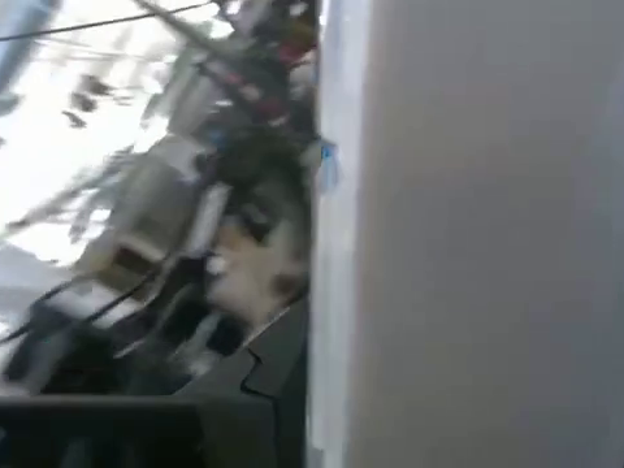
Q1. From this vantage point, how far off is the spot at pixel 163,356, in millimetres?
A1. ~307 millimetres.

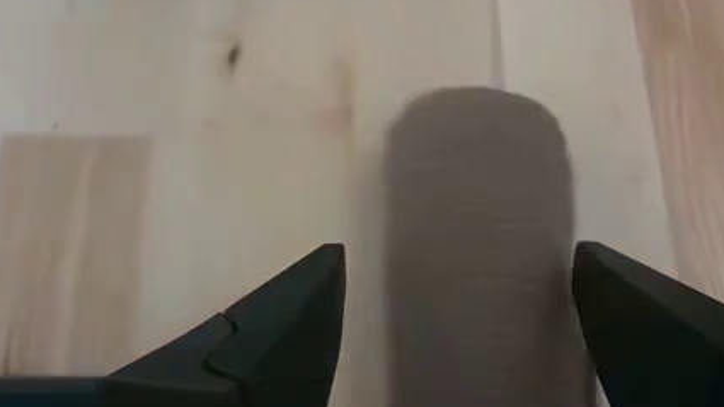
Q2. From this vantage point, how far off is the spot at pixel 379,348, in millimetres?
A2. ~142 millimetres.

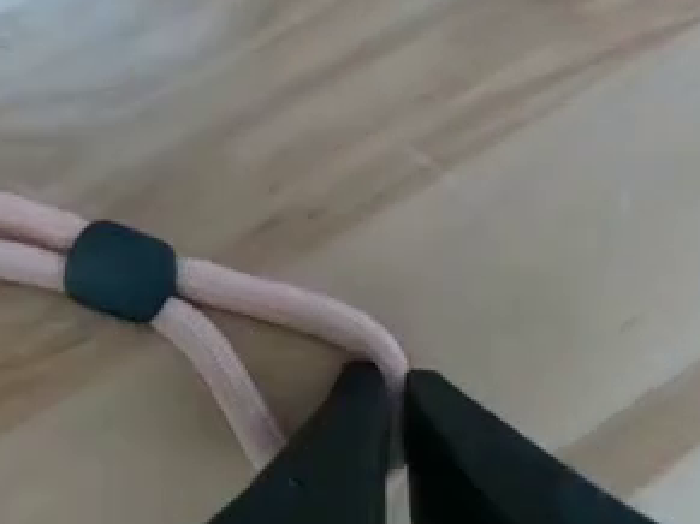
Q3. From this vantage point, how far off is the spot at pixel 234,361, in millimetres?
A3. ~96 millimetres.

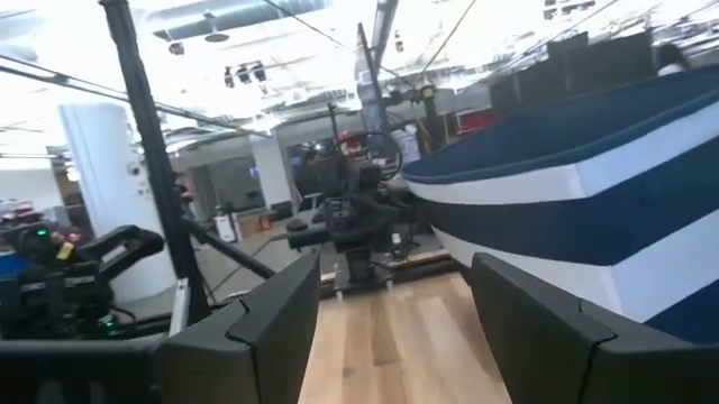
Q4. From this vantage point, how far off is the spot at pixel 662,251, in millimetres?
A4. ~307 millimetres.

